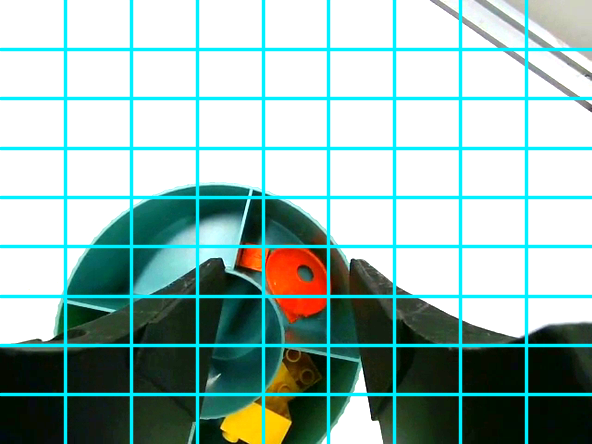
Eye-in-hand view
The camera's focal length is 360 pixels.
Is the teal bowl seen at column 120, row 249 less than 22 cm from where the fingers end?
yep
